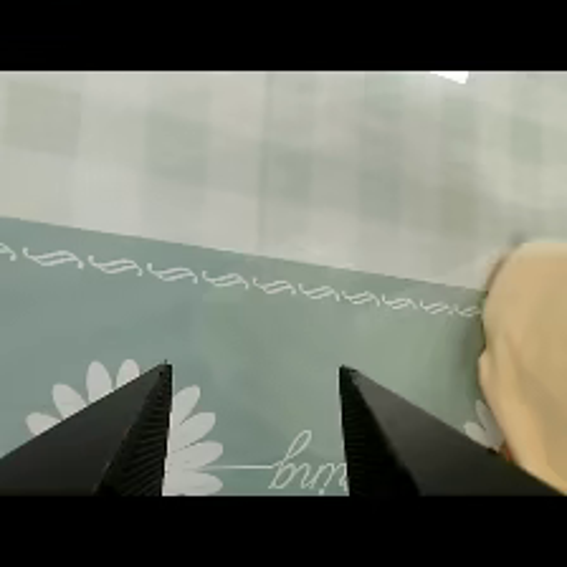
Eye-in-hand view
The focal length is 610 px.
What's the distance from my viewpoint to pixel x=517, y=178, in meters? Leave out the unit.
0.507
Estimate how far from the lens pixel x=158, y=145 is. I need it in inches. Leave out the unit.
14.3
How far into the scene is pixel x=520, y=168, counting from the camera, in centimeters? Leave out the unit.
50.9
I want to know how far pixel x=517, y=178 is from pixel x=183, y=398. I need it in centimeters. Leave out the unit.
33.8
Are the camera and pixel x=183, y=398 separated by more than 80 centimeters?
no
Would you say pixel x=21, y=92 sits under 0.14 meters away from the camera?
no
